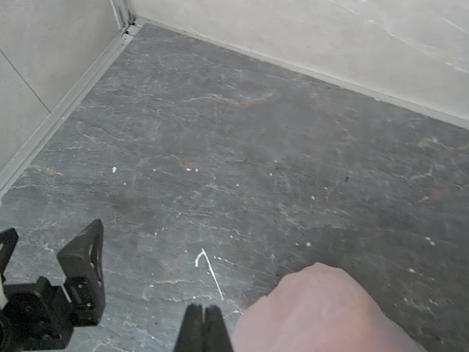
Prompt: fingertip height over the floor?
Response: about 13.1 inches

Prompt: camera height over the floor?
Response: about 17.3 inches

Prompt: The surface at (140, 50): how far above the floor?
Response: about 0.0 inches

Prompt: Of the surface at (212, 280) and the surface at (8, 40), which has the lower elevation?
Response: the surface at (212, 280)

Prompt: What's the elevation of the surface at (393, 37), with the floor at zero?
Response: about 3.7 inches

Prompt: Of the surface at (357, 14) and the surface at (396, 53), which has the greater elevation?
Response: the surface at (357, 14)

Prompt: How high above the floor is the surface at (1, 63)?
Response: about 3.8 inches

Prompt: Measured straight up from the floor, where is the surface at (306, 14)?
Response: about 3.7 inches

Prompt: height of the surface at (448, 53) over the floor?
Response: about 3.7 inches

